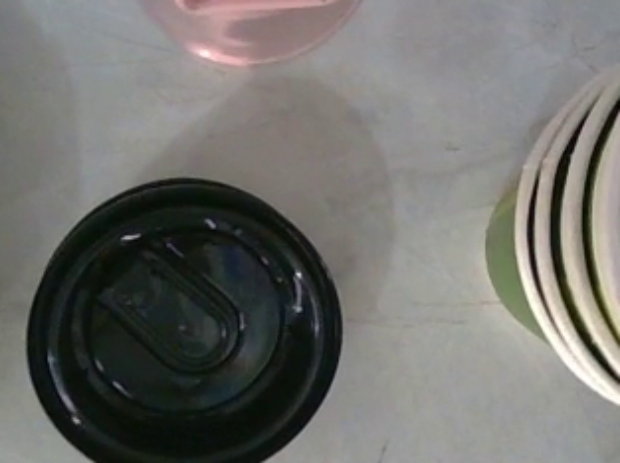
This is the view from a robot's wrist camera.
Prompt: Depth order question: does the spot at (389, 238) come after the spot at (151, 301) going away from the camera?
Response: Yes.

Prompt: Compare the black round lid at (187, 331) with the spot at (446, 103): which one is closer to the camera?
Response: black round lid at (187, 331)

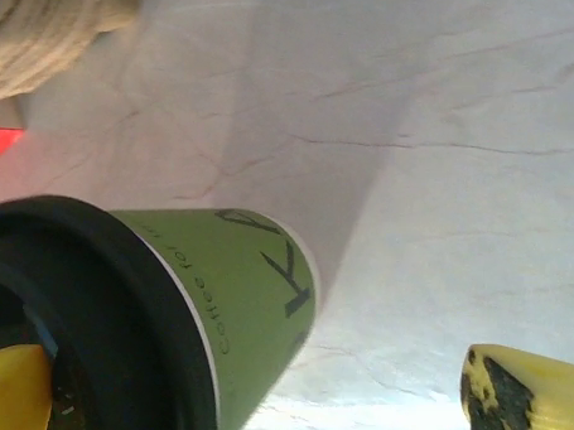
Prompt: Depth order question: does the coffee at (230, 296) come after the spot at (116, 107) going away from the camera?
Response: No.

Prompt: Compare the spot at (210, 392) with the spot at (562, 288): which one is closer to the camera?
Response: spot at (210, 392)

